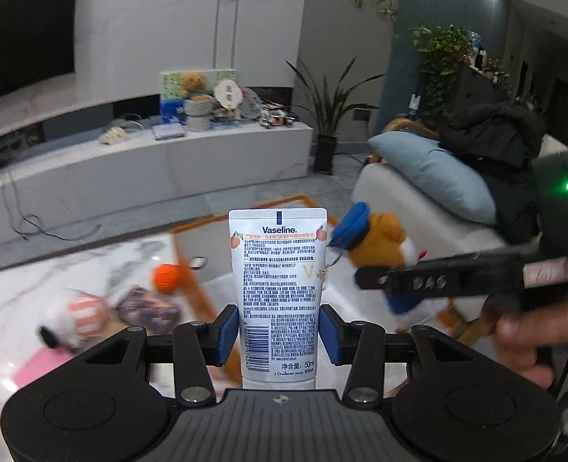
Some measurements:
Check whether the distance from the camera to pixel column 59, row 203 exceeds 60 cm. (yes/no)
yes
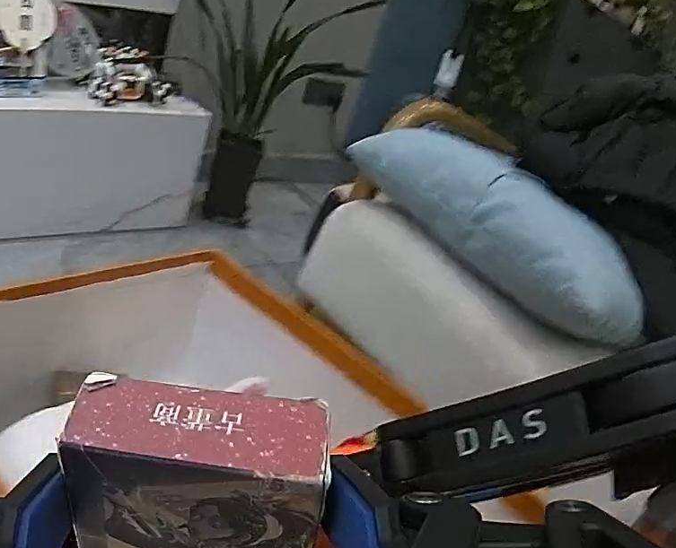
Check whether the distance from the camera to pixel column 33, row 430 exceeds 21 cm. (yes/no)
yes
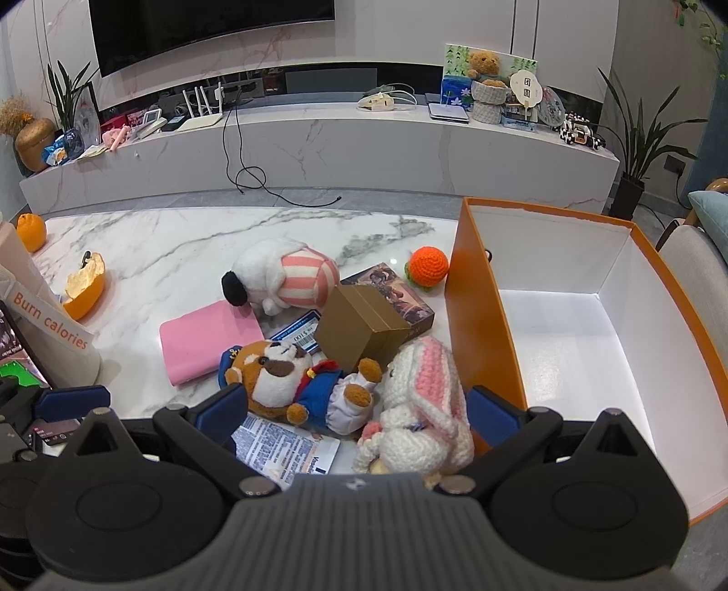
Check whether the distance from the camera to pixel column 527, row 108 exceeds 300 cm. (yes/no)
no
